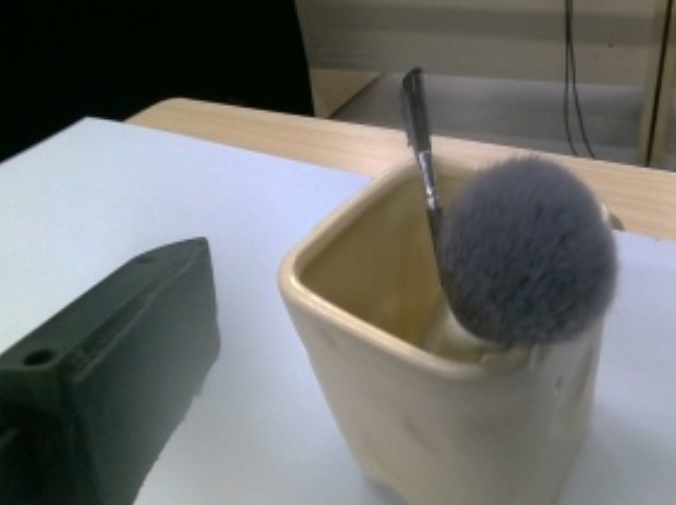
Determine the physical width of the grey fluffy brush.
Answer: 3.0 centimeters.
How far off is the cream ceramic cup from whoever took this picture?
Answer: 12.0 centimeters.
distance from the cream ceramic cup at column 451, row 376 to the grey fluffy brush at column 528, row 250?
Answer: 4.7 centimeters.
